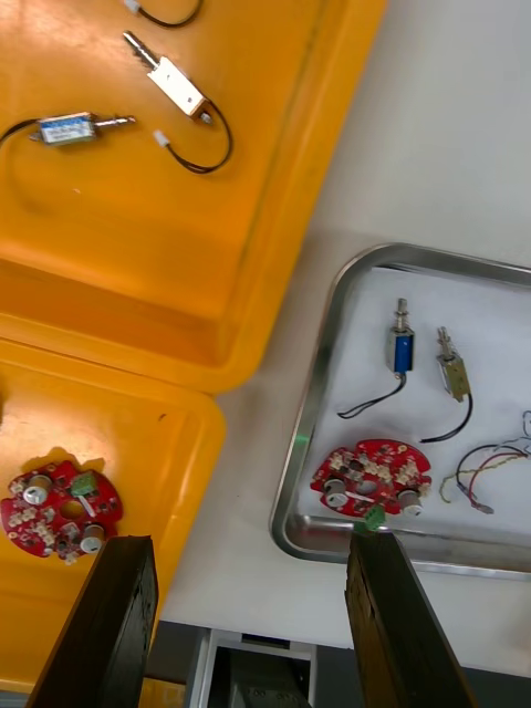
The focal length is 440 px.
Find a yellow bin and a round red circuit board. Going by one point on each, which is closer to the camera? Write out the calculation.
Yellow bin: pixel (116, 285), depth ≈ 28.8 cm
Round red circuit board: pixel (358, 480), depth ≈ 34.5 cm
Depths: 28.8 < 34.5
Answer: yellow bin
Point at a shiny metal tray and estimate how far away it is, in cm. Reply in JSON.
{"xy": [298, 534], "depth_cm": 35.3}
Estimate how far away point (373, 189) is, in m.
0.274
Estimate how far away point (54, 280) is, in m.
0.281
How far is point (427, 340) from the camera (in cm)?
31.0
